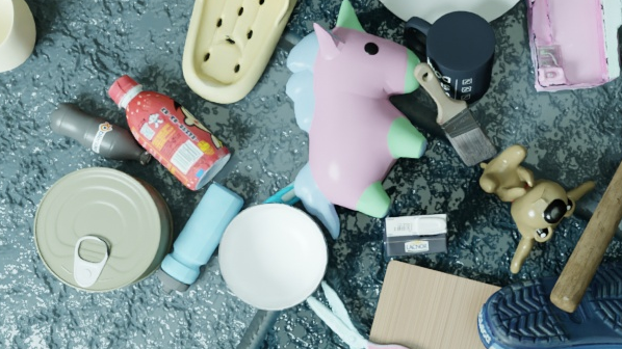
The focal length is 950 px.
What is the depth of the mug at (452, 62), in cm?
101.0
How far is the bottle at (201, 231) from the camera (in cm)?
102.4
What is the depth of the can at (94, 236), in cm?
100.4
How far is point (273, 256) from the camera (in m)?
0.98
